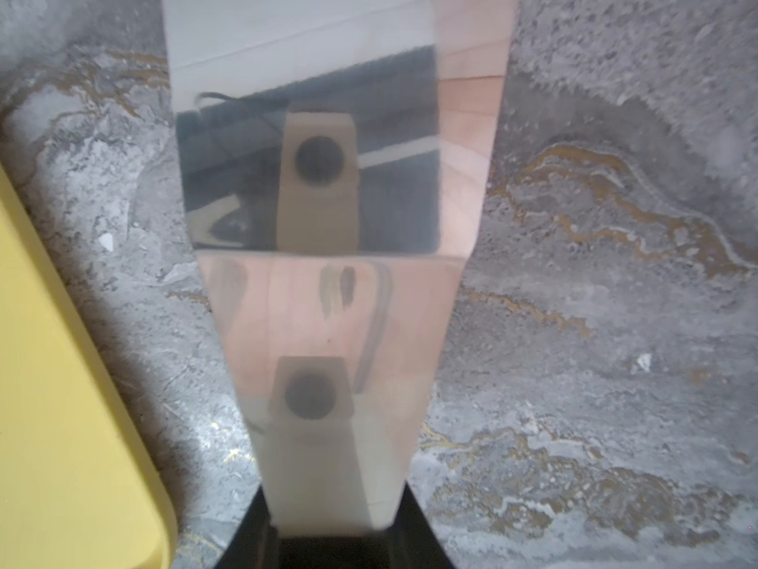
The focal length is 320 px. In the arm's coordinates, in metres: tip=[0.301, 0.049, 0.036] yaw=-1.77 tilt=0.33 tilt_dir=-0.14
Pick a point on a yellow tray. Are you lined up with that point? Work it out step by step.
Yellow tray: at (30, 484)
Going straight down, the gripper lands at: (339, 409)
Offset right in the picture ~ -0.123 m
Offset up in the picture ~ -0.030 m
Picture right, in the arm's axes = (cos(yaw), sin(yaw)) = (cos(-1.77), sin(-1.77)) = (-0.198, -0.980)
Picture up, in the arm's axes = (-sin(yaw), cos(yaw)) = (0.980, -0.198)
Move = offset right * picture right + offset up * picture up = -0.123 * (-0.198, -0.980) + (-0.030) * (0.980, -0.198) = (-0.005, 0.126) m
Goal = tip + move = (0.301, 0.049) + (-0.005, 0.126) = (0.296, 0.175) m
Distance to move = sqrt((-0.005)**2 + 0.126**2) = 0.126 m
Lined up (within 0.02 m)? 0.126 >= 0.02, so no
